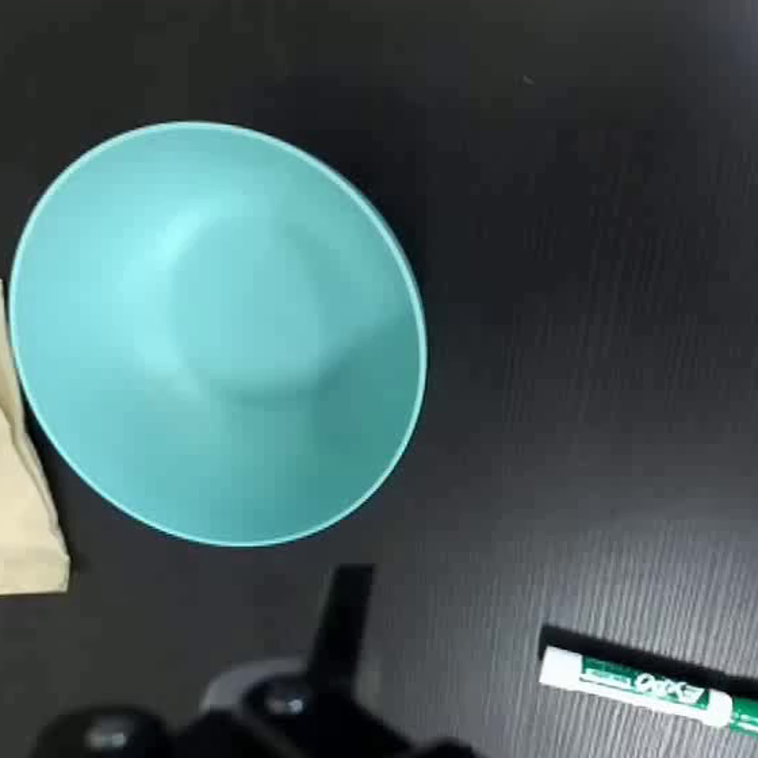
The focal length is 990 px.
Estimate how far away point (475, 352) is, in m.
0.450
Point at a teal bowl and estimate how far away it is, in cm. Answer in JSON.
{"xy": [215, 313], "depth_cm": 46.7}
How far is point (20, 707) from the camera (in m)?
0.569
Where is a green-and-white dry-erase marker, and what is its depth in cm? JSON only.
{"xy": [571, 672], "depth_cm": 48.7}
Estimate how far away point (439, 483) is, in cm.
47.6
